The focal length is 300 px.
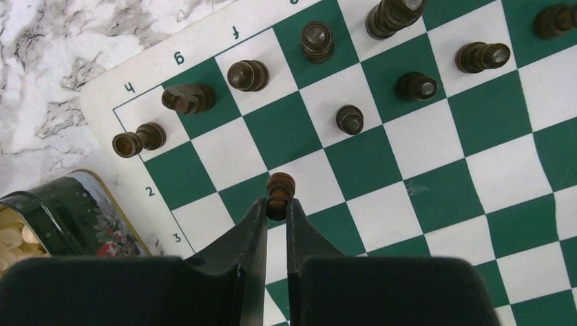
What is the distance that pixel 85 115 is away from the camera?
0.19 m

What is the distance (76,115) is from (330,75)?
0.16m

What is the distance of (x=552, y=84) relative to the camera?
0.15m

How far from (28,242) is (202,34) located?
18.7 centimetres

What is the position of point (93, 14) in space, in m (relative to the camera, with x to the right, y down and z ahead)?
(-0.113, -0.087, 0.174)

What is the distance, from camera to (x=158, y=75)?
0.18 m

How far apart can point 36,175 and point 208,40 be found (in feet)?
0.52

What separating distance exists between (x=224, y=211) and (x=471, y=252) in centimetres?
16.1

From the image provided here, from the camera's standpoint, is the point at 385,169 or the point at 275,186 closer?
the point at 275,186

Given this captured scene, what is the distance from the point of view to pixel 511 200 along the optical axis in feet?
0.57

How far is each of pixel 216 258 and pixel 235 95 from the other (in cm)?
12.1

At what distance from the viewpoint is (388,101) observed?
0.17m

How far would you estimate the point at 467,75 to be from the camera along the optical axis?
15.9 cm

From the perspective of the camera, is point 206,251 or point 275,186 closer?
point 206,251

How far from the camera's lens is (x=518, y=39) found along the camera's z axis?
0.497 feet

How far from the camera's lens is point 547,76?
15.4 centimetres

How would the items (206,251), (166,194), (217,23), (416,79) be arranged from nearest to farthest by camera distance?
1. (206,251)
2. (416,79)
3. (217,23)
4. (166,194)

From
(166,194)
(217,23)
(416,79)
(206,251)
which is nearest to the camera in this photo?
(206,251)

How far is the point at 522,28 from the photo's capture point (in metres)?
0.15

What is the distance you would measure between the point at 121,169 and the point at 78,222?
0.04 metres

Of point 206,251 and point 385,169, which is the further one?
point 385,169

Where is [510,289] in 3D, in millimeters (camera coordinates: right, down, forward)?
(146, 83, 191)

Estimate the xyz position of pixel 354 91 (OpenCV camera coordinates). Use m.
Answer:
(0.037, -0.040, 0.168)
